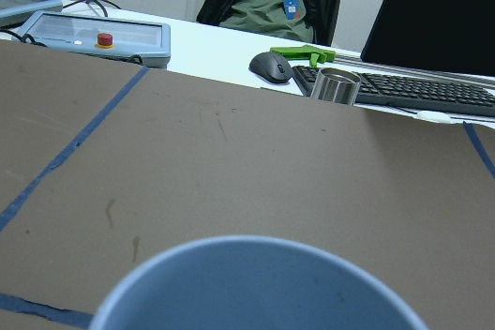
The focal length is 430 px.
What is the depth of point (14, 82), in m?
0.467
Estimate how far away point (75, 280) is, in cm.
25.6
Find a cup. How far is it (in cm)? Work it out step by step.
Pixel: (336, 84)
Edges: (315, 81), (358, 90)
Span in pixels = √((358 - 315)² + (90 - 81)²) = 44 px
Physical span ≈ 5.6 cm
Depth = focal length · physical span / span in pixels = 430 · 5.6 / 44 = 54.7 cm
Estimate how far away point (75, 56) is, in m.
0.553
